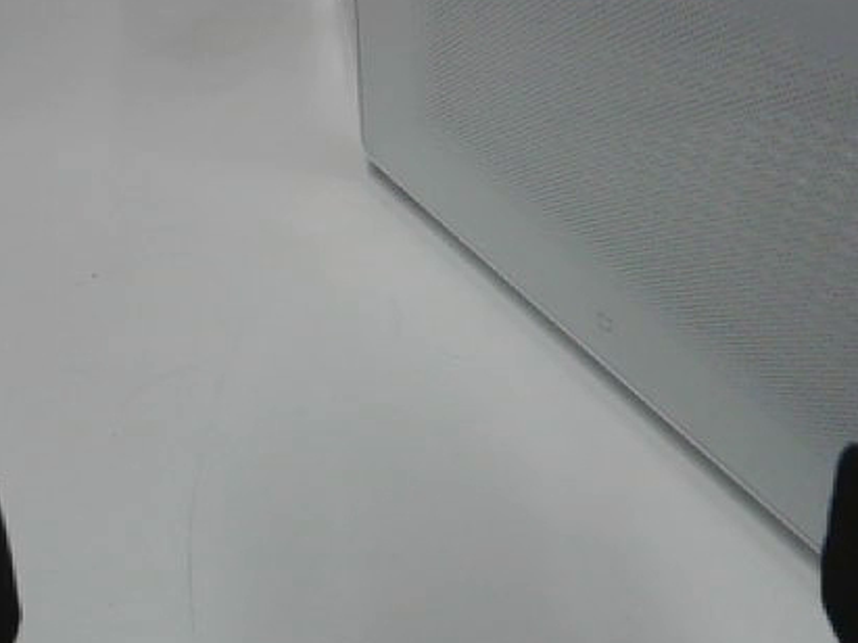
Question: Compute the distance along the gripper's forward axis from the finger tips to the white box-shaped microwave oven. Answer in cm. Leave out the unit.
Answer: 21.0

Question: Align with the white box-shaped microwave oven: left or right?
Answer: right

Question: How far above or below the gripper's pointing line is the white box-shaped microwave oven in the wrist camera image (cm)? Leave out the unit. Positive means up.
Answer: 1.9

